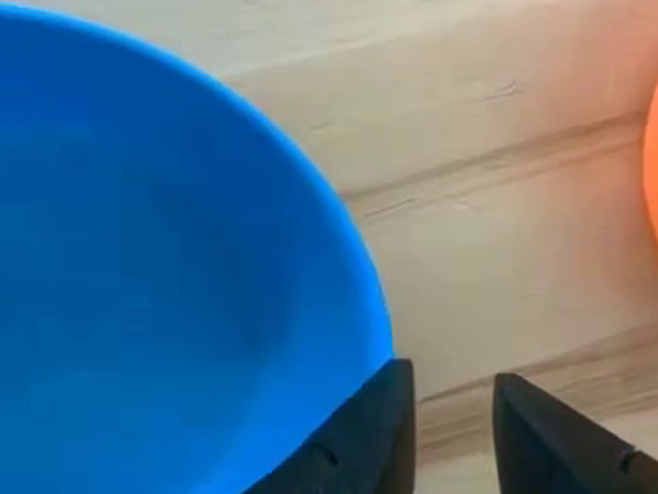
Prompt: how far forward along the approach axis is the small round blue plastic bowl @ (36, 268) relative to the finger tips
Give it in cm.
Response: 2.9 cm

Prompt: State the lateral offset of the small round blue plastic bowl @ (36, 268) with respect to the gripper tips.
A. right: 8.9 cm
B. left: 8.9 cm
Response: B

